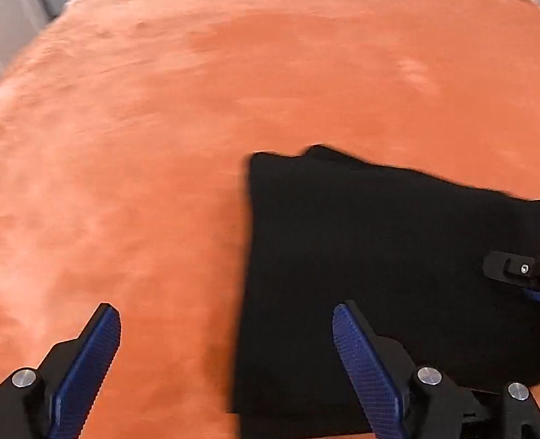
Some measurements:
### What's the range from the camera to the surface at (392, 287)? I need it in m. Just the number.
0.241

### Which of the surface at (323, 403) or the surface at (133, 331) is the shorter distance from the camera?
surface at (323, 403)

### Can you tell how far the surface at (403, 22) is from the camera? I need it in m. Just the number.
0.559

